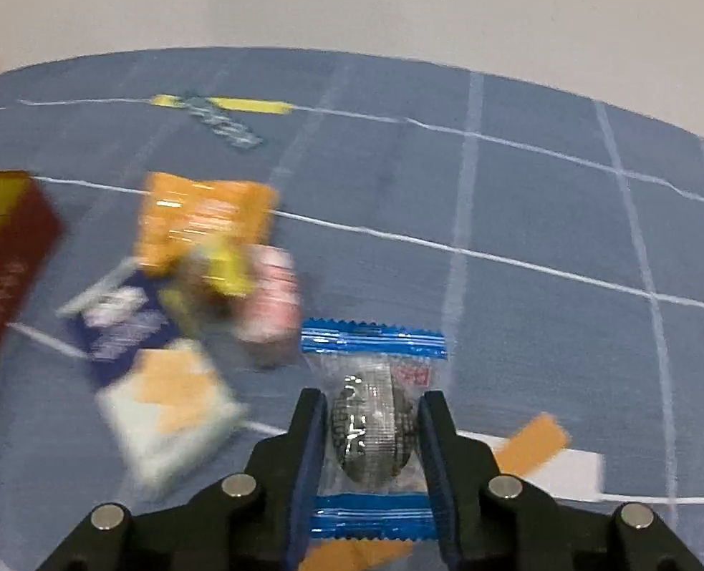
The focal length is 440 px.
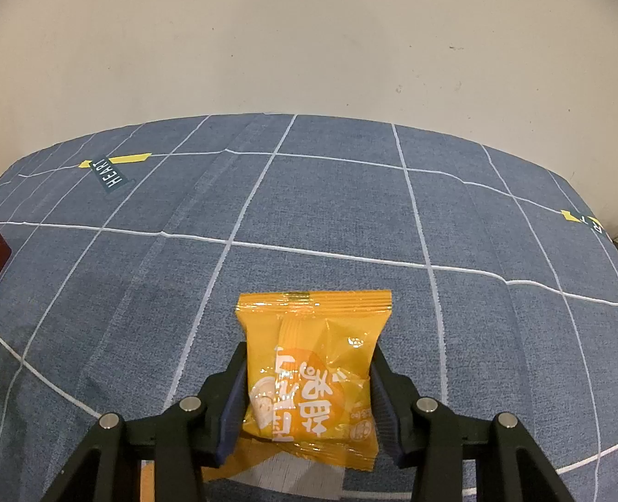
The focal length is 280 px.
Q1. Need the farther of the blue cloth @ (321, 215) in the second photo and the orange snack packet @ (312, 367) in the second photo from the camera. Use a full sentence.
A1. Between the blue cloth @ (321, 215) in the second photo and the orange snack packet @ (312, 367) in the second photo, the more distant from the lens is the blue cloth.

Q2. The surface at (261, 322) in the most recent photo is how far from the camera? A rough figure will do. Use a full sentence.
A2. The estimated depth of the surface at (261, 322) in the most recent photo from the camera is 4 in.

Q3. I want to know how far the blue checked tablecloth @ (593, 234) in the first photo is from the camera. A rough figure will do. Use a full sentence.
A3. The blue checked tablecloth @ (593, 234) in the first photo is at a depth of 10 in.

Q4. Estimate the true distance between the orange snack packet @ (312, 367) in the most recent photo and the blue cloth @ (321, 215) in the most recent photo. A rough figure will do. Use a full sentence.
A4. The actual distance between the orange snack packet @ (312, 367) in the most recent photo and the blue cloth @ (321, 215) in the most recent photo is close to 5 in.

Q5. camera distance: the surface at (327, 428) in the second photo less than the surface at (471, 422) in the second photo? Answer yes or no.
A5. no

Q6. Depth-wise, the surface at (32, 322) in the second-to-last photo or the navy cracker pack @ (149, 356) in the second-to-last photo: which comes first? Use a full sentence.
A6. Depth-wise, of the surface at (32, 322) in the second-to-last photo and the navy cracker pack @ (149, 356) in the second-to-last photo, the nearer is the navy cracker pack @ (149, 356) in the second-to-last photo.

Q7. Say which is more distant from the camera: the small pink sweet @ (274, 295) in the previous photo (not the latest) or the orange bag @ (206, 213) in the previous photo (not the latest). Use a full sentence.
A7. Seen from the camera, of the small pink sweet @ (274, 295) in the previous photo (not the latest) and the orange bag @ (206, 213) in the previous photo (not the latest) the further one is the orange bag.

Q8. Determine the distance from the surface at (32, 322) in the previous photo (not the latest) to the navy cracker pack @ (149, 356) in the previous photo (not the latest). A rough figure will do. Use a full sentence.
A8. A straight line from the surface at (32, 322) in the previous photo (not the latest) to the navy cracker pack @ (149, 356) in the previous photo (not the latest) would be 4 in long.

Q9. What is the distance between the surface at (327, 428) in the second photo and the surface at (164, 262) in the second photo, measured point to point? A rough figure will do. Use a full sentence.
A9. The segment joining the surface at (327, 428) in the second photo and the surface at (164, 262) in the second photo has a length of 5 in.

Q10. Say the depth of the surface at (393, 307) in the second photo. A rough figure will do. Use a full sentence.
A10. The depth of the surface at (393, 307) in the second photo is 6 in.

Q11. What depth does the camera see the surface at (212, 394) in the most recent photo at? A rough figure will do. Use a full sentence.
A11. The camera is separated from the surface at (212, 394) in the most recent photo by 3 in.

